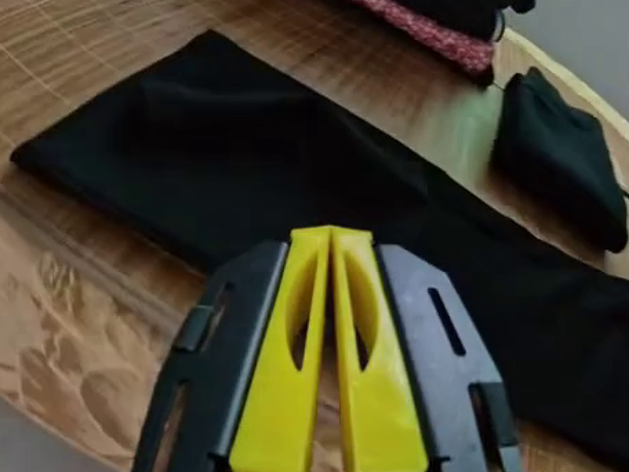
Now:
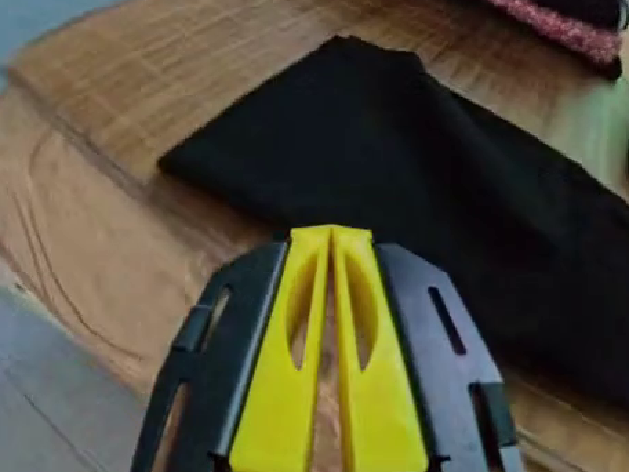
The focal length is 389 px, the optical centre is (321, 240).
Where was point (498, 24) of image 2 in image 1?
[374, 29]
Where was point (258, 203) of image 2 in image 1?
[109, 203]
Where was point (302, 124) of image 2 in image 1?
[158, 123]
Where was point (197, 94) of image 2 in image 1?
[57, 90]
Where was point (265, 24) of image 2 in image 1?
[136, 19]
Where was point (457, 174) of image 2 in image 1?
[310, 174]
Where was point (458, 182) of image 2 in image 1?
[310, 182]
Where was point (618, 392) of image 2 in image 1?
hidden
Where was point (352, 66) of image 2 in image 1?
[217, 65]
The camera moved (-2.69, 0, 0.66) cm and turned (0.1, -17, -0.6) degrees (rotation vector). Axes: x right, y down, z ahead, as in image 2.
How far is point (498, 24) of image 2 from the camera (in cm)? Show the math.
Same point in image 1: (374, 29)
Lens distortion: too large to triangulate
Depth ≈ 62.2 cm
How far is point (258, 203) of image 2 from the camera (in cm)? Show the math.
Same point in image 1: (109, 203)
Lens distortion: too large to triangulate
Depth ≈ 27.8 cm
